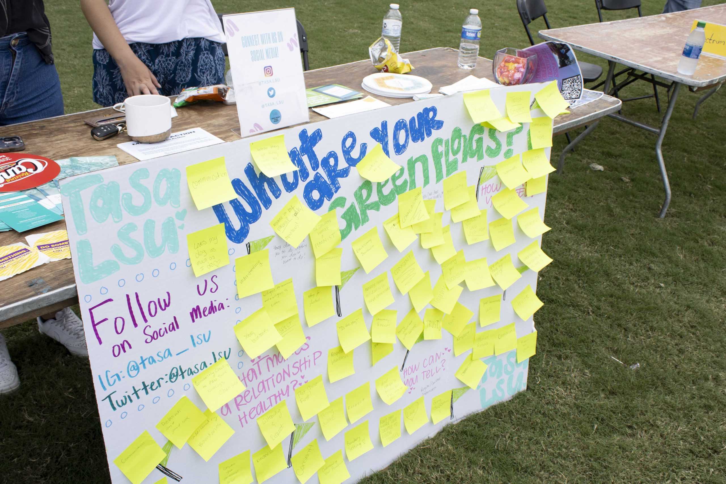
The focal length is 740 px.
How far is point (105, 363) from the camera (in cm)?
132.2
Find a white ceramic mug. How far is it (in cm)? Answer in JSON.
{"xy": [147, 117], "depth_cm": 154.5}
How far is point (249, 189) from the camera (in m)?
1.403
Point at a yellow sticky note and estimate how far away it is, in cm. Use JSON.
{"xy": [294, 222], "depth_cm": 146.1}
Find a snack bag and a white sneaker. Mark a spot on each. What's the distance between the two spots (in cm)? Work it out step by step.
Snack bag: pixel (388, 58), depth ≈ 202.3 cm
White sneaker: pixel (66, 331), depth ≈ 209.6 cm
Gap across the image ≈ 118.1 cm
Depth gap = 209.6 − 202.3 = 7.3 cm
Straight-line distance = √(gap across the image² + depth gap²) = √(118.1² + 7.3²) = 118.3 cm
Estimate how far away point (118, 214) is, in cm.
128.4
